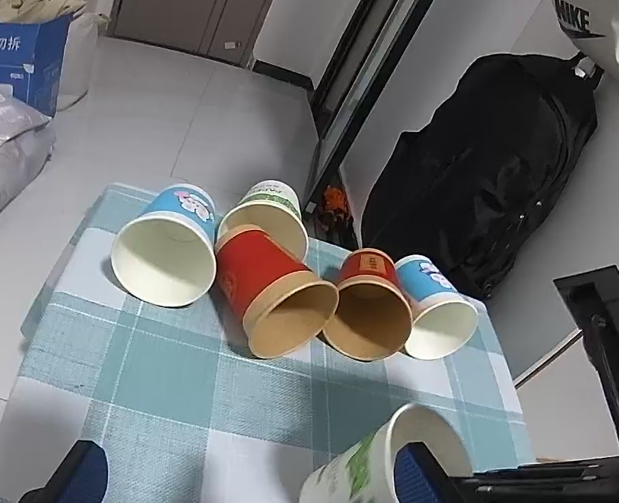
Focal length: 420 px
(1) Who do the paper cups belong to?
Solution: Can't tell from the photo.
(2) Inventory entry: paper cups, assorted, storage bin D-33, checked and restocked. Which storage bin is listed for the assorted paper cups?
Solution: Bin D-33.
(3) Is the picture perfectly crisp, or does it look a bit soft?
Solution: It looks a bit soft, with fine details slightly smeared.
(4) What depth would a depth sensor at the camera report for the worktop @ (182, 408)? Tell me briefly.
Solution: Roughly 23.2 centimeters.
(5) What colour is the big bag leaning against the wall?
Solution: The big bag is black.
